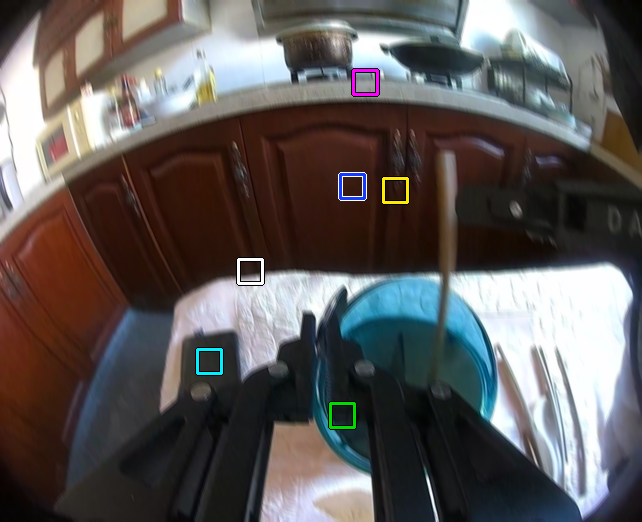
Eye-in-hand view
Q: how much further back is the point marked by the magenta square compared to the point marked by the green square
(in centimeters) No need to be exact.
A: 36
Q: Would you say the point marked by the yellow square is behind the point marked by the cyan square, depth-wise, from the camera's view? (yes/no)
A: Yes
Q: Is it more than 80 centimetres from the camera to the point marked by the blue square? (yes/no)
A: No
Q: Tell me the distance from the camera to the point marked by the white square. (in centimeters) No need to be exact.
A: 80
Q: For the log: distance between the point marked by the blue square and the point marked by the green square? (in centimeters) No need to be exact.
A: 61
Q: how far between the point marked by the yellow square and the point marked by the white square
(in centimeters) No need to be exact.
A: 52
